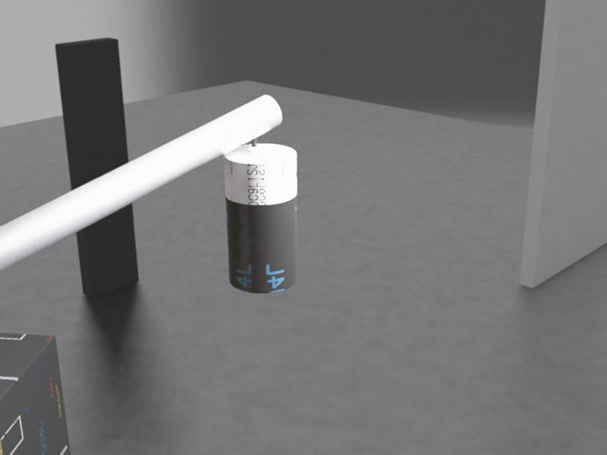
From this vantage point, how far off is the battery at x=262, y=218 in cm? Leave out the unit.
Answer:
29.0
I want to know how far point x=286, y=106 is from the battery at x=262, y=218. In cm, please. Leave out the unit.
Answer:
546.8
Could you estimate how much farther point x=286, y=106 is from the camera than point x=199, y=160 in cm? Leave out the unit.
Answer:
541.7
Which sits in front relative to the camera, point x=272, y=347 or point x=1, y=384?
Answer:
point x=1, y=384
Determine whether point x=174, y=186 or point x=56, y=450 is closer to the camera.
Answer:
point x=56, y=450
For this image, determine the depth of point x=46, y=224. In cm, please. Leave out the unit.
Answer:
24.7
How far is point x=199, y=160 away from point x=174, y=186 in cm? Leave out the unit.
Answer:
379.3
